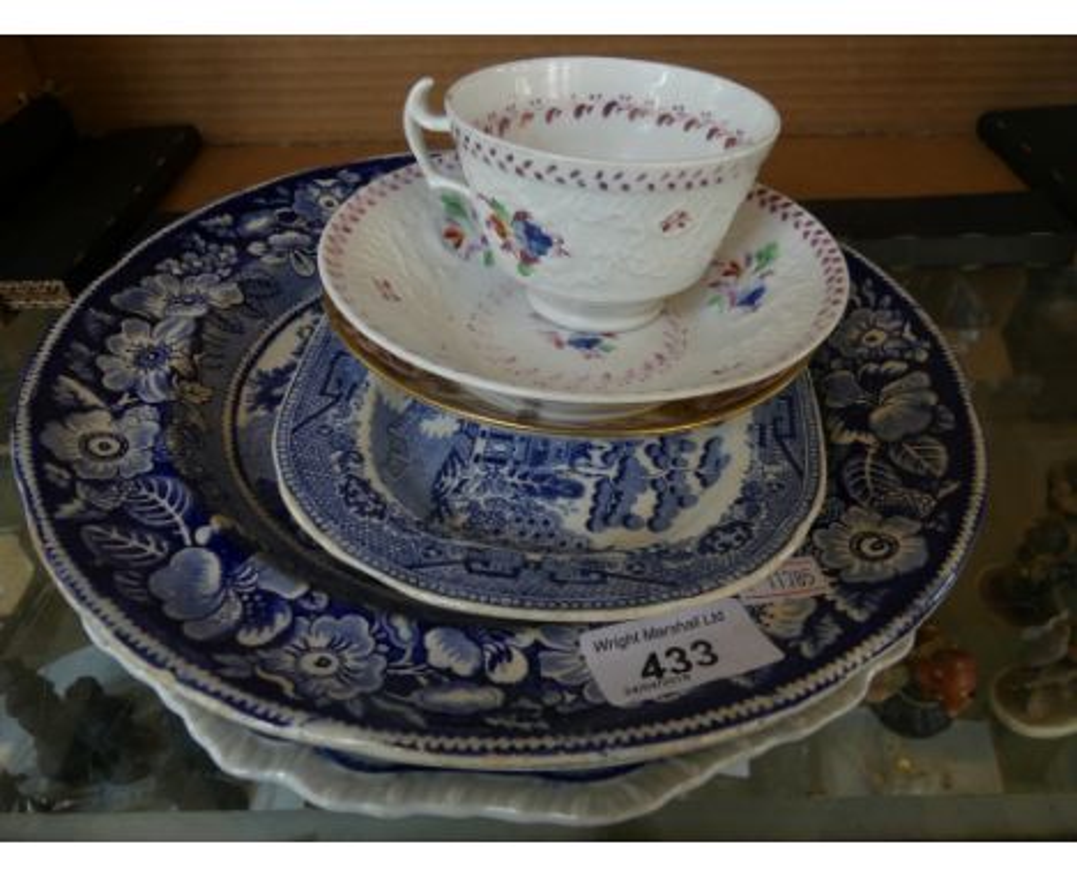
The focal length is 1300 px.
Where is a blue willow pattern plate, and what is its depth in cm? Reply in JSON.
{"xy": [364, 643], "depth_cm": 31.9}
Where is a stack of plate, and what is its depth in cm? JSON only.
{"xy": [484, 498], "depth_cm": 36.9}
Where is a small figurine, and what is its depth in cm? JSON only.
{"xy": [926, 686], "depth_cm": 35.6}
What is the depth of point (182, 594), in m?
0.323
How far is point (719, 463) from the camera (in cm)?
37.5
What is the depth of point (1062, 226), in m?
0.503
